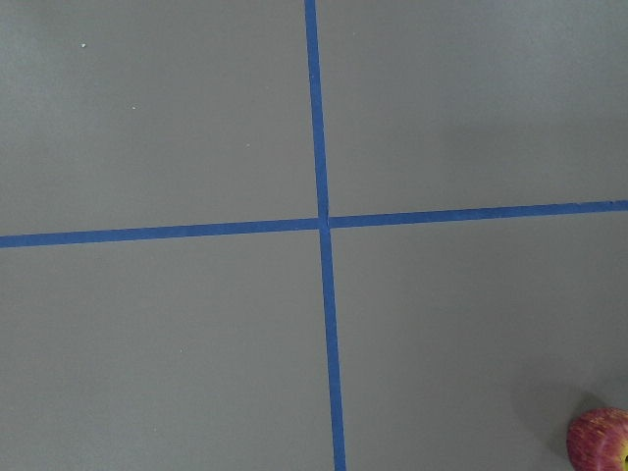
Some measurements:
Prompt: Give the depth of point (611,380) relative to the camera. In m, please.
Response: 0.444 m

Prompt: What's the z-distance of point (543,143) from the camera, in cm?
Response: 44.8 cm

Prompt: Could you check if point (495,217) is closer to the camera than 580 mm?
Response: Yep

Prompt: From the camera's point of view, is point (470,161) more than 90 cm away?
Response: Nope

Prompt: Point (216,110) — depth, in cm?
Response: 43.1 cm

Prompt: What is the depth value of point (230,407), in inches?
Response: 16.7 in

